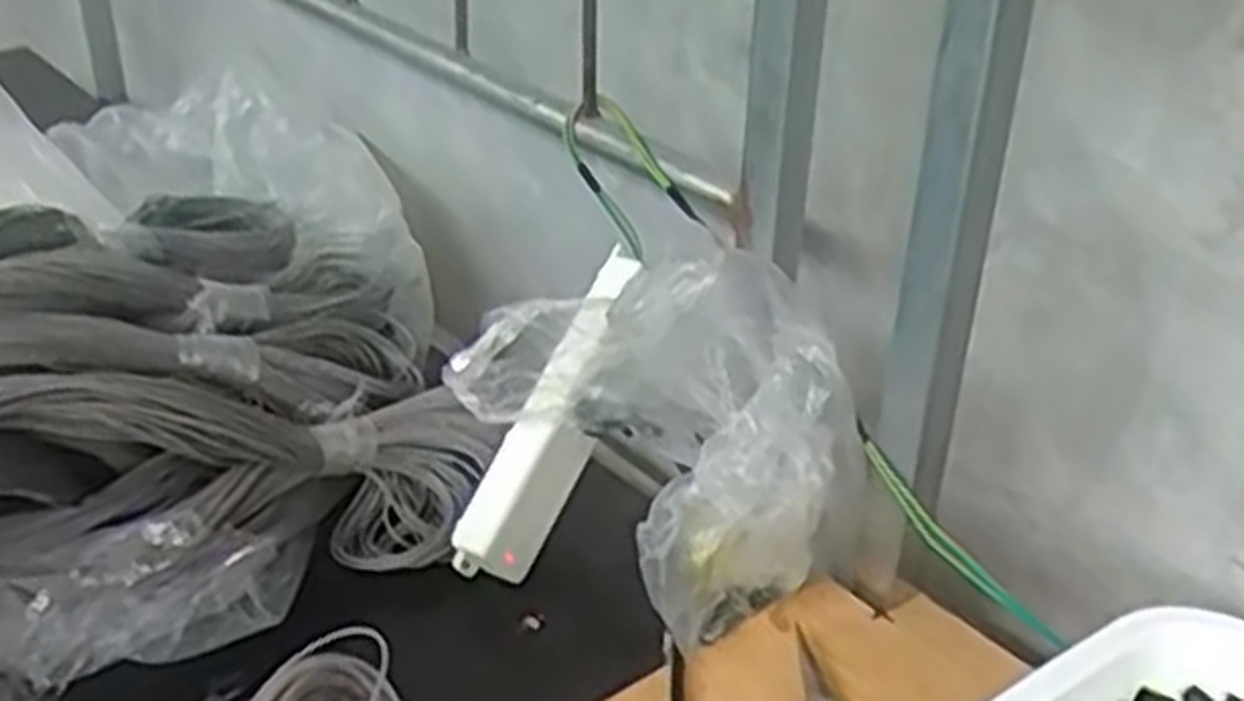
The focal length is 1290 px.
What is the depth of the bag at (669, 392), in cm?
65.8
